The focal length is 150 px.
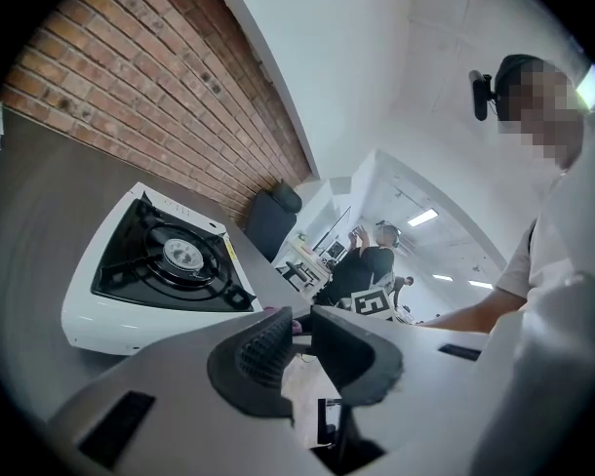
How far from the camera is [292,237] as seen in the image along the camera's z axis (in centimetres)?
158.1

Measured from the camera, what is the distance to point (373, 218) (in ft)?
16.85

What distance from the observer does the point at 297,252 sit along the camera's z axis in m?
1.52

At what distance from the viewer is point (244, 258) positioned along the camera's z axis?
0.53 metres

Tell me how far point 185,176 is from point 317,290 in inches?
53.81

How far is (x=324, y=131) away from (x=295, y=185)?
577mm

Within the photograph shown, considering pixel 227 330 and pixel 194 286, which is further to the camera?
pixel 194 286

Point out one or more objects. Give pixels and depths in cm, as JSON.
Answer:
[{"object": "portable stove", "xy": [164, 267], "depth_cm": 15.3}]

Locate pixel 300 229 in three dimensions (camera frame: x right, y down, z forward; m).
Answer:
(0.039, -0.095, 1.666)

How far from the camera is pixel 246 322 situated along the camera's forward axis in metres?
0.08

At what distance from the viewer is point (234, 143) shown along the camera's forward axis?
0.66 m

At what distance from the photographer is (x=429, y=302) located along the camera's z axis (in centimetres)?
387.7

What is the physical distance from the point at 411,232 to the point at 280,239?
460.2 cm

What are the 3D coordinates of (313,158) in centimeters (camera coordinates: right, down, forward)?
(12.3, -61.0, 104.4)

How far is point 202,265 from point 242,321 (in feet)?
0.62

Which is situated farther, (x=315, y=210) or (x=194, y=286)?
(x=315, y=210)

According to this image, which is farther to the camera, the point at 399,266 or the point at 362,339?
the point at 399,266

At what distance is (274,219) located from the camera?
113.9 centimetres
